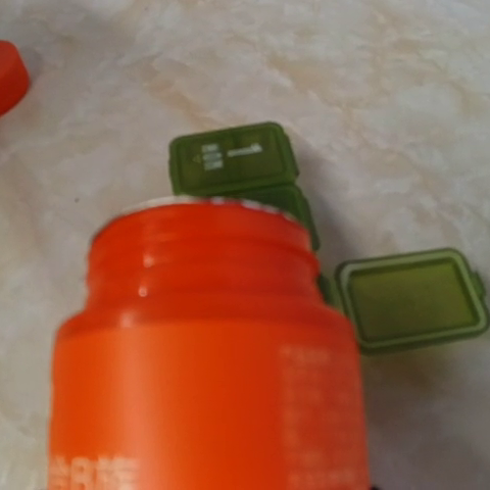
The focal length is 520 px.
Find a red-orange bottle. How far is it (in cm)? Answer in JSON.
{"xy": [204, 372], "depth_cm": 6.2}
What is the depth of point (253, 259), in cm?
7.5
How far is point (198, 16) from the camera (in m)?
0.270
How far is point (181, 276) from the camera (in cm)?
7.2
